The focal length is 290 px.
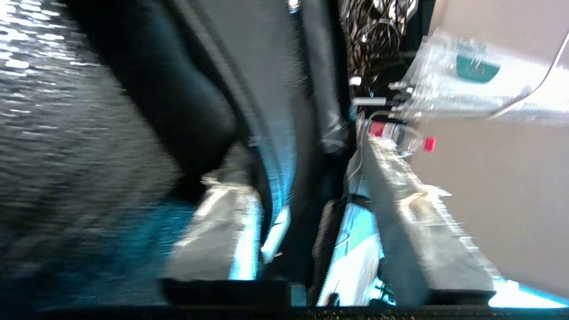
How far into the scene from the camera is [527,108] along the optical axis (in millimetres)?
514

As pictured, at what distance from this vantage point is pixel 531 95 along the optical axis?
1.671 feet

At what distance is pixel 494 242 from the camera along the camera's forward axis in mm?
632

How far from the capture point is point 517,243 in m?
0.615

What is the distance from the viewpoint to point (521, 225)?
618 millimetres

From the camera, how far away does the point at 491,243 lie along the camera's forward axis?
24.93 inches

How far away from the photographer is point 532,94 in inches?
20.03
